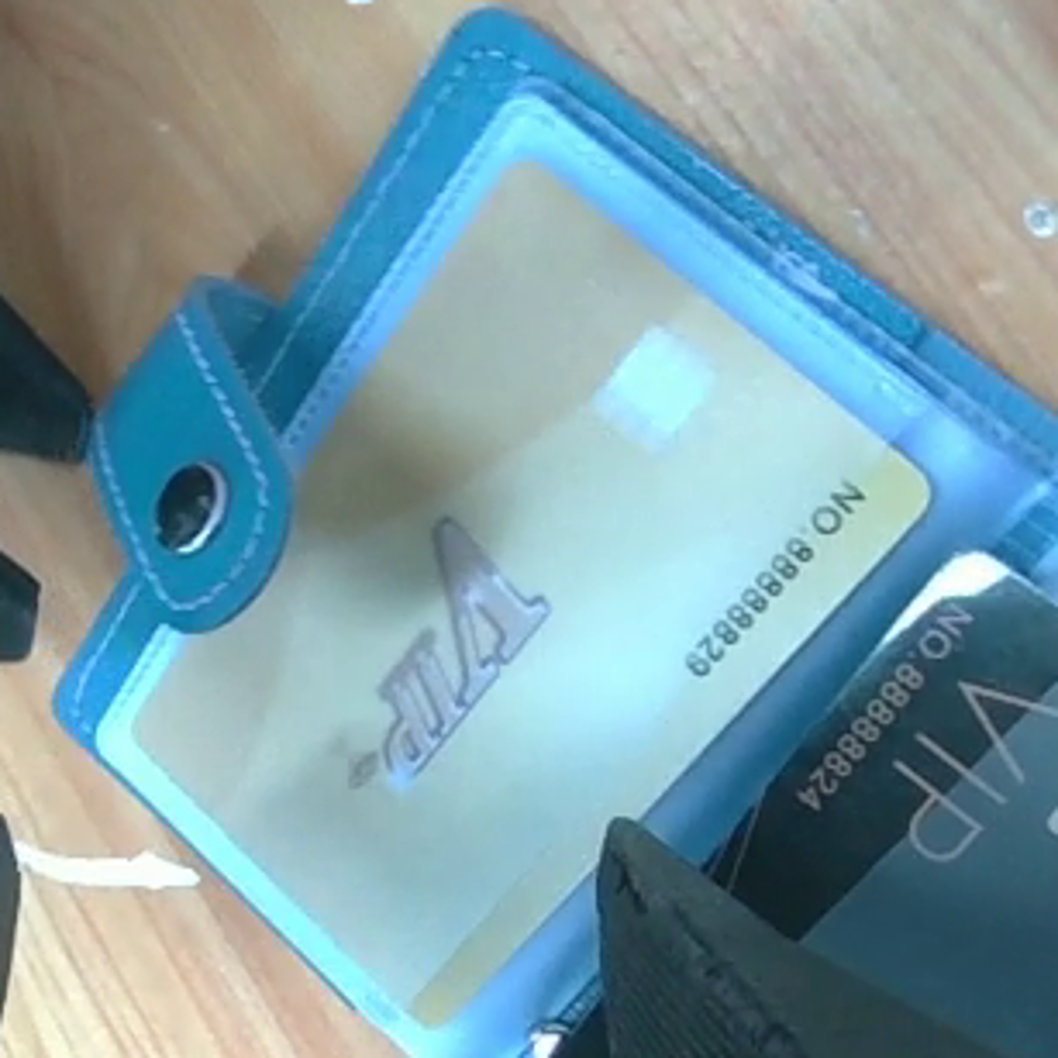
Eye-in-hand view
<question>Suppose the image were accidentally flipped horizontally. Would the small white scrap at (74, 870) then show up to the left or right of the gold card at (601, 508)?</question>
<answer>right</answer>
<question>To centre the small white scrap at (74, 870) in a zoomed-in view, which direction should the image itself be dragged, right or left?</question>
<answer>right</answer>
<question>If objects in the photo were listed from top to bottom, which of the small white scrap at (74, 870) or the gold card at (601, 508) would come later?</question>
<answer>the small white scrap</answer>
